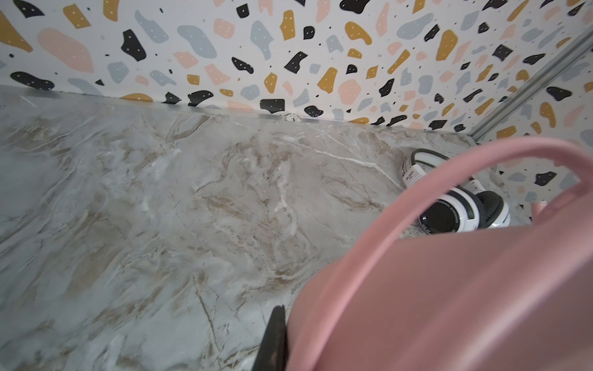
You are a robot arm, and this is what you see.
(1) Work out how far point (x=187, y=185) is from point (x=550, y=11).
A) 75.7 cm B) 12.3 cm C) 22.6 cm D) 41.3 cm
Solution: A)
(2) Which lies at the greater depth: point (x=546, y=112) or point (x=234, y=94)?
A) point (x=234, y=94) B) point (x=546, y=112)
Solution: B)
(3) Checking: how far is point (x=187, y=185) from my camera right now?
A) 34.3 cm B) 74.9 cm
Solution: A)
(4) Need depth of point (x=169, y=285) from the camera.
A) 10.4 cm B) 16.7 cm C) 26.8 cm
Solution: C)
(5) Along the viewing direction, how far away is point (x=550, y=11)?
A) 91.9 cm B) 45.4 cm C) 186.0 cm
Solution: B)
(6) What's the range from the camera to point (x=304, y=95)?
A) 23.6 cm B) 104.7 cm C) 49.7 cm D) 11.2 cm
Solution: C)
